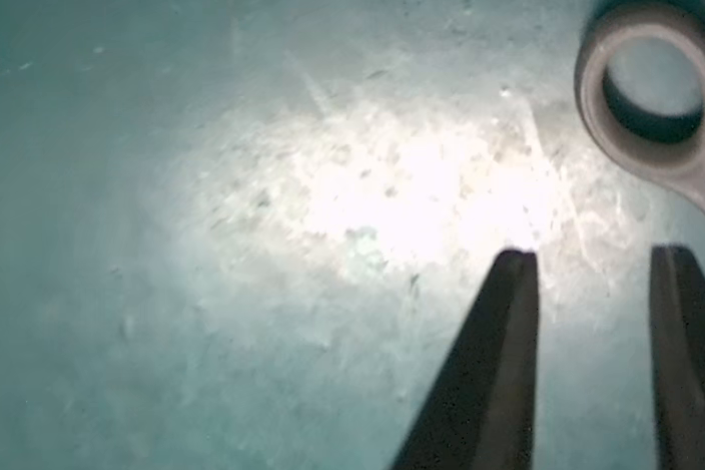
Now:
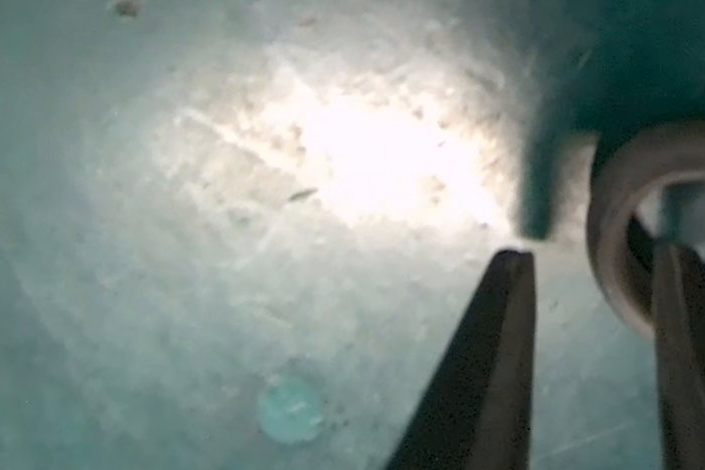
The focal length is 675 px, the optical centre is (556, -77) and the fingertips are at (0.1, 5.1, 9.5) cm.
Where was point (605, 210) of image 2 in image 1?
[585, 59]
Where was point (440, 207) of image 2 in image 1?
[476, 78]
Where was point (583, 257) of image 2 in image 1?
[576, 110]
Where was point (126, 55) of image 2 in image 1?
out of view
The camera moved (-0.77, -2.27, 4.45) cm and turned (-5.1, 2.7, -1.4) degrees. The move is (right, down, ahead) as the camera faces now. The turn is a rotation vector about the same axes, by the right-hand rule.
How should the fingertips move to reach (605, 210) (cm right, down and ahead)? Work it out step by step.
Match in image 1: (585, 59)
Lens distortion: small
Without the rotation = (585, 59) rotated by (5.1, -2.7, 1.4) degrees = (550, -2)
Disparity in y = -2 − 210 = -212 px
Pixels from centre = -2 − (-77) = 75 px
Depth = (focal length × move down − pixels from centre × move ahead) ÷ disparity = (675 × (-2.27) − 75 × 4.45) ÷ (-212) = (-1532.25 − 333.75) ÷ (-212) = -1866 ÷ (-212) = 8.8 cm
Right of the camera ≈ 0.6 cm
Down from the camera ≈ 3.5 cm
From the fingertips = (right, down, depth) − fingertips = (0.6, 3.5, 8.8) − (0.1, 5.1, 9.5) = (0.5, -1.6, -0.7) cm
If I closed now, would that point be between the fingertips? maybe
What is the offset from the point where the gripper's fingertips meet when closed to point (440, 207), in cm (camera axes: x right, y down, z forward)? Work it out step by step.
Match in image 1: (476, 78)
Lens distortion: small
Without the rotation = (476, 78) rotated by (5.1, -2.7, 1.4) degrees = (442, 14)
Disparity in y = 14 − 207 = -193 px
Pixels from centre = 14 − (-77) = 91 px
Depth = (focal length × move down − pixels from centre × move ahead) ÷ disparity = (675 × (-2.27) − 91 × 4.45) ÷ (-193) = (-1532.25 − 404.95) ÷ (-193) = -1937.2 ÷ (-193) = 10.0 cm
Right of the camera ≈ -1.8 cm
Down from the camera ≈ 4.0 cm
From the fingertips = (right, down, depth) − fingertips = (-1.8, 4.0, 10.0) − (0.1, 5.1, 9.5) = (-1.9, -1.1, 0.5) cm
If I closed now, would that point be between the fingertips? maybe
